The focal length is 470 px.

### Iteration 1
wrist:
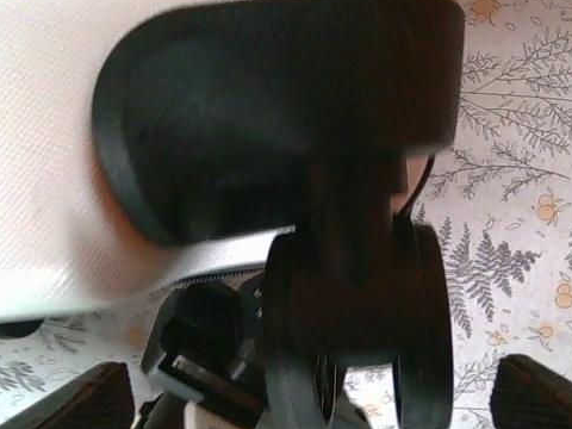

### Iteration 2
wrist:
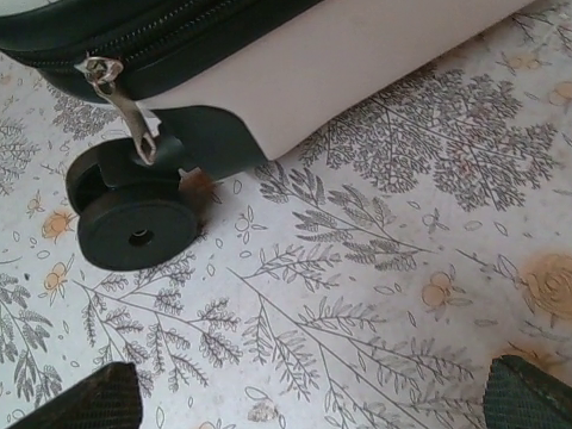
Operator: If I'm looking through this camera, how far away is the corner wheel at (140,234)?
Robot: about 23.8 cm
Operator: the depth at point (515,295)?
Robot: about 19.1 cm
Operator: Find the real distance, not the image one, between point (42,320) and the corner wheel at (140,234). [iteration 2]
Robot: about 9.1 cm
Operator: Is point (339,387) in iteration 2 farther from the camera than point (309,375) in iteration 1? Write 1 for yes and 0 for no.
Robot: 1
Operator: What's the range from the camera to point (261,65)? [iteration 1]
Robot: about 8.5 cm
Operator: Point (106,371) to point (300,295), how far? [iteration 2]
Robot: about 14.5 cm
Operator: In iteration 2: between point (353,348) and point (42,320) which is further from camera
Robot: point (42,320)
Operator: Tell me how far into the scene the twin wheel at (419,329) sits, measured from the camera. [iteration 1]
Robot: about 9.6 cm
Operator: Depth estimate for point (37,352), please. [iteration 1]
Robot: about 34.7 cm
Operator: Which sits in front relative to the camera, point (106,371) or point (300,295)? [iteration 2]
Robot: point (106,371)
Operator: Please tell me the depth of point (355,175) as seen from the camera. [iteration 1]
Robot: about 9.2 cm
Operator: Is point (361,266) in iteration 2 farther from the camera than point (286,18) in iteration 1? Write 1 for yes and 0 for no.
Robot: 1
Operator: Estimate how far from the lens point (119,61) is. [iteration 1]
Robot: about 8.5 cm
